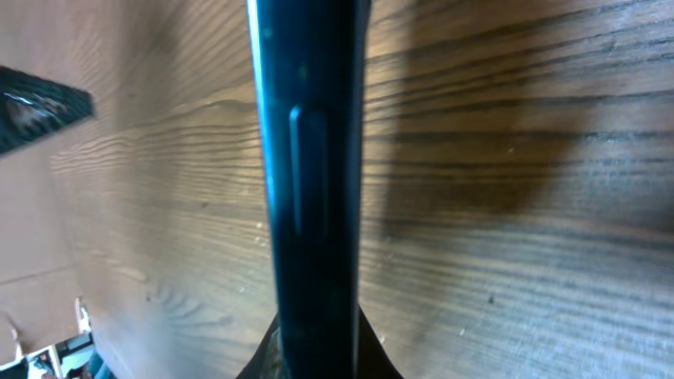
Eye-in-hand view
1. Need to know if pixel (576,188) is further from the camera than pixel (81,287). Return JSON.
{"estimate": false}
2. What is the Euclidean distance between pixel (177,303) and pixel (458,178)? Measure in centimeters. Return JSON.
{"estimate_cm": 29.9}
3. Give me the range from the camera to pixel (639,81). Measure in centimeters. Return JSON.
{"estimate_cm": 8.5}
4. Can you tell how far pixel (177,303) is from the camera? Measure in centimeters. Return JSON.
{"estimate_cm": 32.1}
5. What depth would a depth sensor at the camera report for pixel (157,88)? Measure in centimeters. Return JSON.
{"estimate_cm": 26.7}
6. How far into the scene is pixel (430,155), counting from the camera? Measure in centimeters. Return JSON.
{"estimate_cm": 12.6}
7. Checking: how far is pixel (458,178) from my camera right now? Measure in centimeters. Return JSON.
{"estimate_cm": 12.1}
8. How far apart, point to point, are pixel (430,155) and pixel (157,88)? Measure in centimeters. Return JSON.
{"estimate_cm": 23.3}
